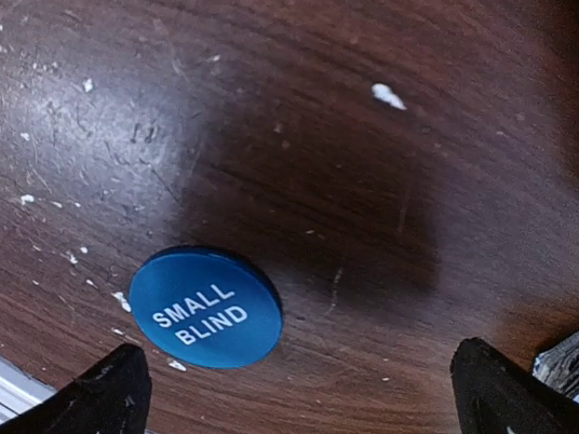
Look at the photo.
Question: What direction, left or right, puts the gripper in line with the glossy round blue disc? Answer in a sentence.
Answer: That's left.

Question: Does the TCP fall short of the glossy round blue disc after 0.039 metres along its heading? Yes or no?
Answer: no

